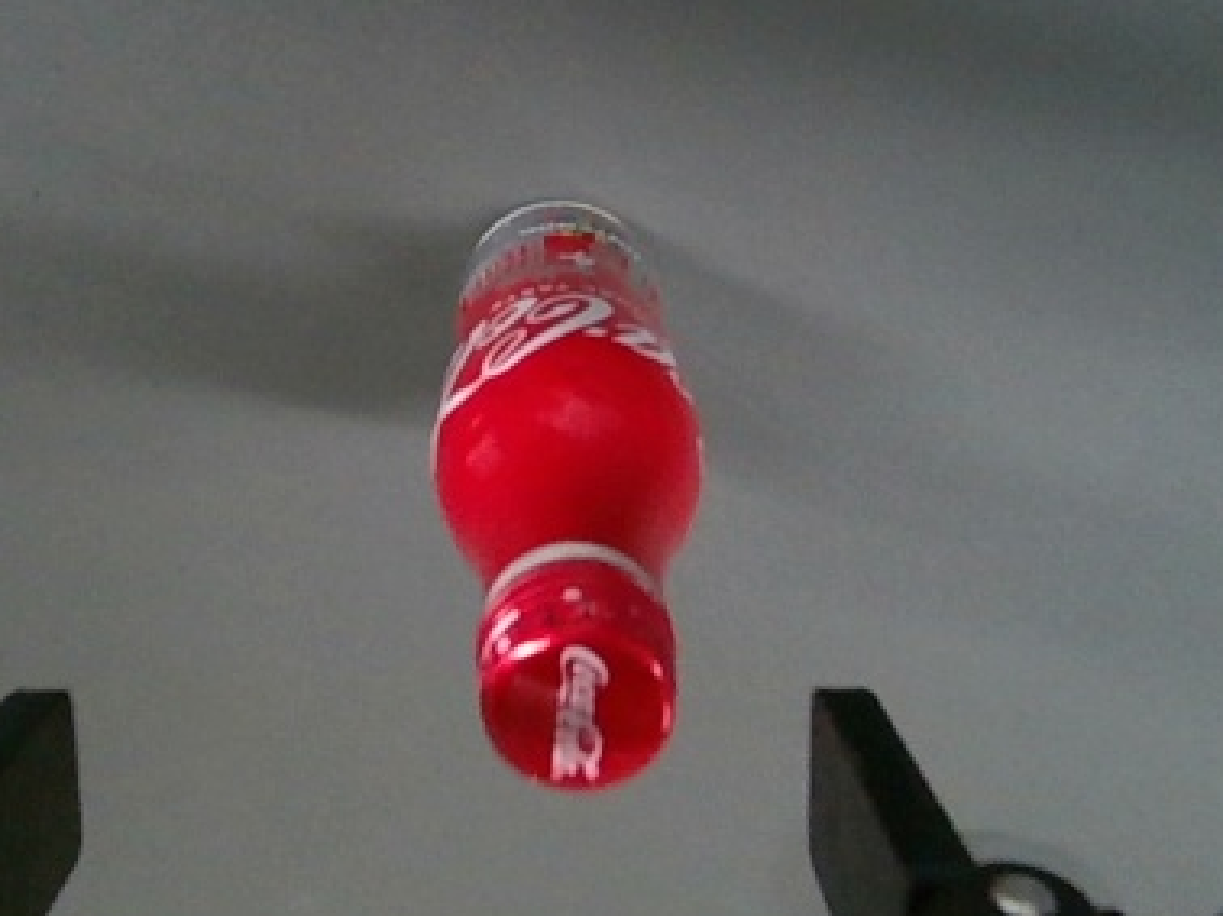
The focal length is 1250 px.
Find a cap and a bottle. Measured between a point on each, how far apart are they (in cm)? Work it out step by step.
Cap: at (574, 639), depth ≈ 16.3 cm
Bottle: at (567, 428), depth ≈ 21.0 cm
Difference across the image ≈ 2.2 cm
Depth difference = 21.0 − 16.3 = 4.7 cm
Straight-line distance = √(difference across the image² + depth difference²) = √(2.2² + 4.7²) = 5.2 cm
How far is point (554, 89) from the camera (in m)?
0.317
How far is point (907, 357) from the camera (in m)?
0.336
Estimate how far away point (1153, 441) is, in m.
0.342
